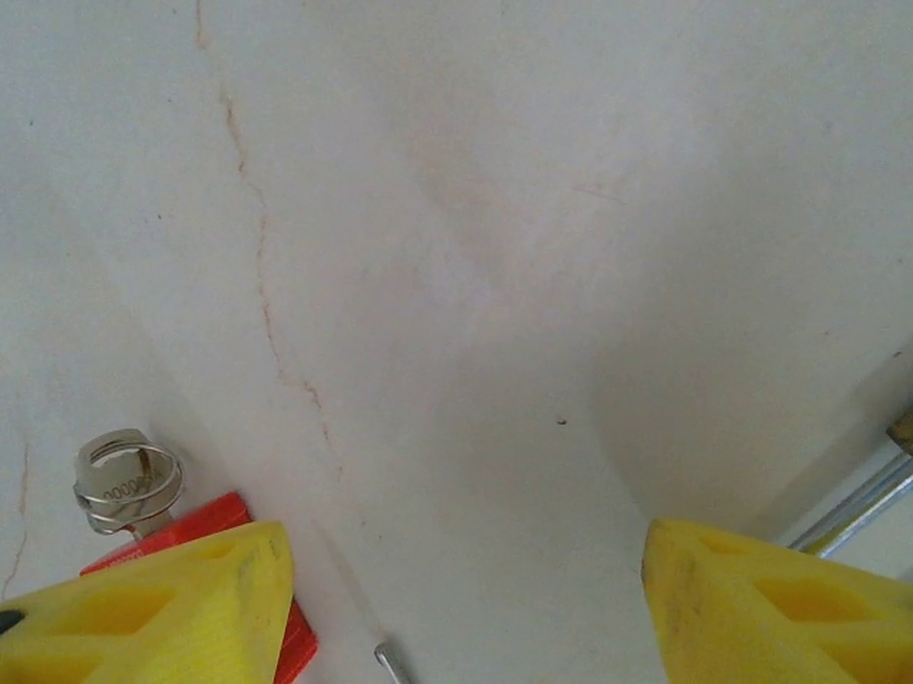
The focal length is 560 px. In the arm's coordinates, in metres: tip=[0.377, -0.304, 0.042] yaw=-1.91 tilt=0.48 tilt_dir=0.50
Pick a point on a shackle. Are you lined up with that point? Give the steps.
Shackle: at (855, 505)
Spot straight below the gripper: (502, 502)
Offset right in the image ≈ 0.059 m
Offset up in the image ≈ 0.008 m
Image right, in the arm's axes = (cos(yaw), sin(yaw)) = (cos(-1.91), sin(-1.91)) = (-0.333, -0.943)
Image up, in the arm's axes = (-sin(yaw), cos(yaw)) = (0.943, -0.333)
Move = offset right × image right + offset up × image up = 0.059 × (-0.333, -0.943) + 0.008 × (0.943, -0.333) = (-0.012, -0.058) m
New position = tip + move = (0.377, -0.304) + (-0.012, -0.058) = (0.365, -0.362) m
Distance to move = √((-0.012)² + (-0.058)²) = 0.059 m
Lined up (within 0.02 m)? 0.059 ≥ 0.02, so no
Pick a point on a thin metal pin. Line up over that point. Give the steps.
Thin metal pin: at (388, 660)
Spot straight below the gripper: (502, 502)
Offset right in the image ≈ -0.027 m
Offset up in the image ≈ -0.043 m
Image right, in the arm's axes = (cos(yaw), sin(yaw)) = (cos(-1.91), sin(-1.91)) = (-0.333, -0.943)
Image up, in the arm's axes = (-sin(yaw), cos(yaw)) = (0.943, -0.333)
Move = offset right × image right + offset up × image up = -0.027 × (-0.333, -0.943) + (-0.043) × (0.943, -0.333) = (-0.032, 0.040) m
New position = tip + move = (0.377, -0.304) + (-0.032, 0.040) = (0.345, -0.264) m
Distance to move = √((-0.032)² + 0.040²) = 0.051 m
Already lined up (within 0.02 m)? 0.051 ≥ 0.02, so no
